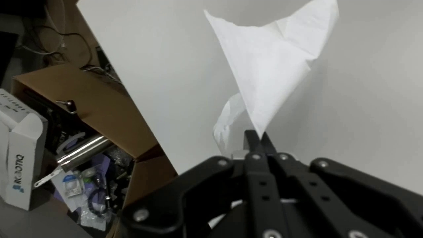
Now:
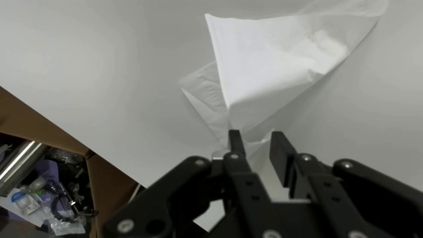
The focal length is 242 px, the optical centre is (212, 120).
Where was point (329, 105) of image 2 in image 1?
[337, 151]
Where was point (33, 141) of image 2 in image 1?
[102, 136]
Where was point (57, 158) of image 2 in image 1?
[111, 156]
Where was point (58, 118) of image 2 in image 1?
[148, 113]
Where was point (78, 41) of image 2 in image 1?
[184, 68]
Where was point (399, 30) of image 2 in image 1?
[390, 109]
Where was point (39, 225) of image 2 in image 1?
[72, 210]
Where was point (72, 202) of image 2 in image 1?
[108, 197]
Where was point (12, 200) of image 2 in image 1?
[63, 180]
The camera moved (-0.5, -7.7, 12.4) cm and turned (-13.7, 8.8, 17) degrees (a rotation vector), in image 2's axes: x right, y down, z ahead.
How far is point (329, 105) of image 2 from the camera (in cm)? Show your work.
Match in image 1: (337, 151)
Lens distortion: small
With the camera's turn undone = (337, 151) rotated by (13.7, -8.8, -17) degrees = (290, 63)
Shift in y = 63 - 105 = -42 px
Pixels from centre = 63 - 120 = -57 px
Depth = (focal length * move down - pixels from centre * move ahead) / shift = (242 * (-7.7) - (-57) * 12.4) / (-42) = (-1863.4 - (-706.8)) / (-42) = -1156.6 / (-42) = 27.5 cm
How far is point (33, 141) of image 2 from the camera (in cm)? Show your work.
Match in image 1: (102, 136)
Lens distortion: small
With the camera's turn undone = (102, 136) rotated by (13.7, -8.8, -17) degrees = (56, 118)
Shift in x = 56 - 33 = 23 px
Pixels from centre = 56 - 212 = -156 px
Depth = (focal length * move right - pixels from centre * move ahead) / shift = (242 * (-0.5) - (-156) * 12.4) / 23 = (-121 - (-1934.4)) / 23 = 1813.4 / 23 = 78.8 cm
